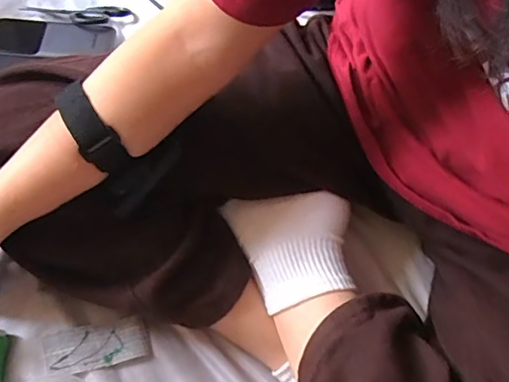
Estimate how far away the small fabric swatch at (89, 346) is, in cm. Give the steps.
Opposite edges: (42, 355), (149, 340)
Physical span ≈ 8.9 cm
Span in the image = √((149 - 42)² + (355 - 340)²) = 108 px
Focal length ≈ 490 px
Depth = focal length · physical span / span in the image = 490 · 8.9 / 108 = 40.4 cm
